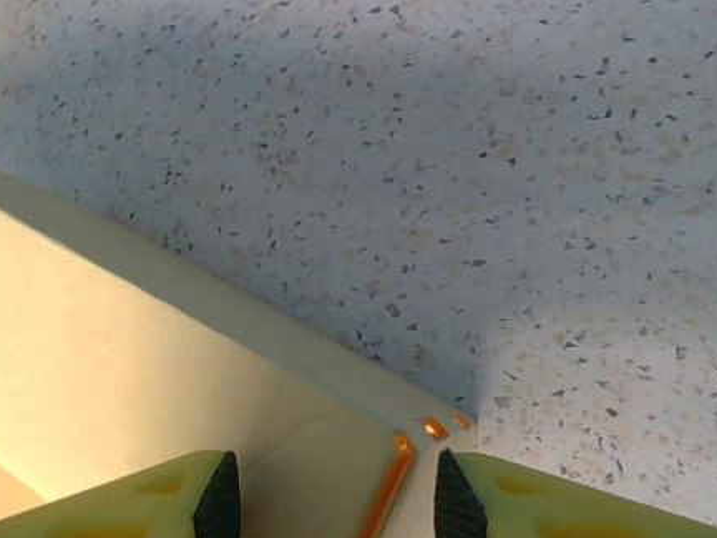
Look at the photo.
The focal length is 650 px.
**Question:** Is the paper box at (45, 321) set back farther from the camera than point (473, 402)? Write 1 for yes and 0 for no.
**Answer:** 0

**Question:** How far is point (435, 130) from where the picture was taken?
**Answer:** 20 cm

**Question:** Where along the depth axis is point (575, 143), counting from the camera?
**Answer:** 19 cm

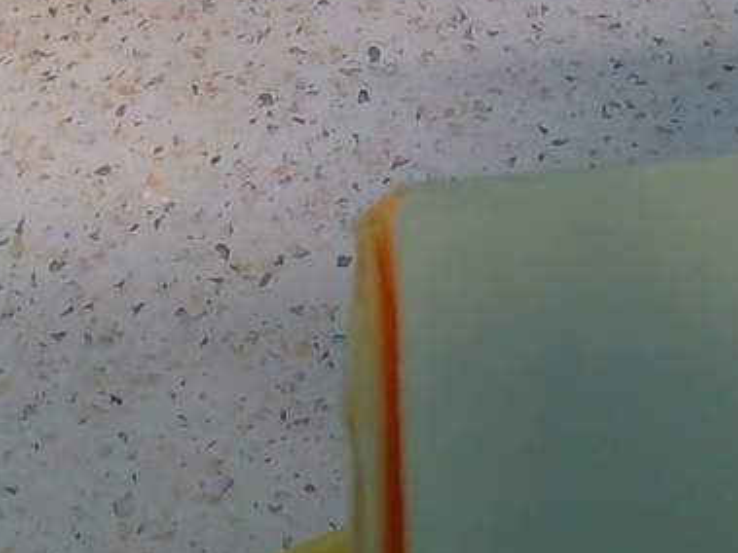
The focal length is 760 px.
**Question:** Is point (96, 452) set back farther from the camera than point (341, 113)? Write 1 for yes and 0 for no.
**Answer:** 0

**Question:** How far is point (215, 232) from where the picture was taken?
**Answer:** 16 cm

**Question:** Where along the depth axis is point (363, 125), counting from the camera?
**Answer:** 17 cm

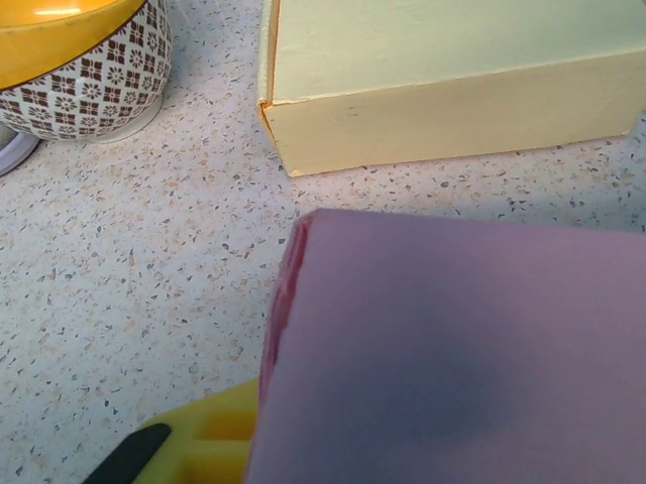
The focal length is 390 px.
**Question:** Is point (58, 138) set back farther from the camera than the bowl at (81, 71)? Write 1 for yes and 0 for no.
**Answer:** 1

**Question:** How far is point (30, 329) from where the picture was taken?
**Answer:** 17 cm

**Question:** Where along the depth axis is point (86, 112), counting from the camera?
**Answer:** 18 cm

